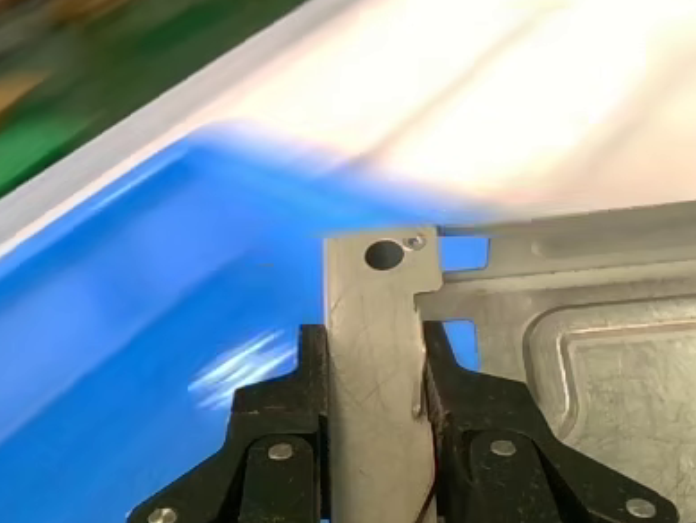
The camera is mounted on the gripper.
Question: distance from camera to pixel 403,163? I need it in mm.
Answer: 491 mm

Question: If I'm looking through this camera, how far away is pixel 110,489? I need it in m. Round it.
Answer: 0.34 m

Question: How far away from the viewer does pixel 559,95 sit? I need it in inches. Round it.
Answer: 20 in

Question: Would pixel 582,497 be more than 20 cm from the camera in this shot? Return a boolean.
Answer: False

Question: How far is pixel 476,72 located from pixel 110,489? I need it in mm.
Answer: 367 mm

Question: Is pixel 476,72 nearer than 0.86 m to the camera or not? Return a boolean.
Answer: True

